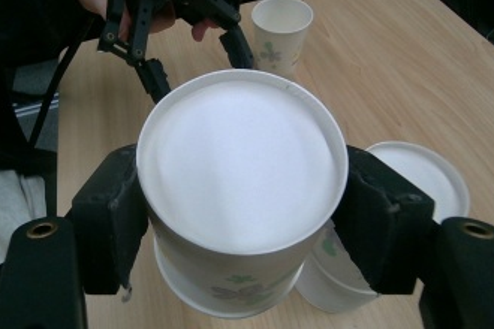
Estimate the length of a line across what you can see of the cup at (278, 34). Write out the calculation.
True size: about 6.3 cm
Edges: (254, 26), (303, 42)
Apparent size = sqrt((303 - 254)^2 + (42 - 26)^2) = 52 px
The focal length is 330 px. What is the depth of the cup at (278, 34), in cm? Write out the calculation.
Depth = focal length * true size / apparent size = 330 * 6.3 / 52 = 40.0 cm
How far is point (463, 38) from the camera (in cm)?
45.6
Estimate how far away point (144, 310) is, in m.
0.297
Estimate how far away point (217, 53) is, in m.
0.480
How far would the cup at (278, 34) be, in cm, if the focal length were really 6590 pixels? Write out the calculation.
Depth = focal length * true size / apparent size = 6590 * 6.3 / 52 = 798.4 cm
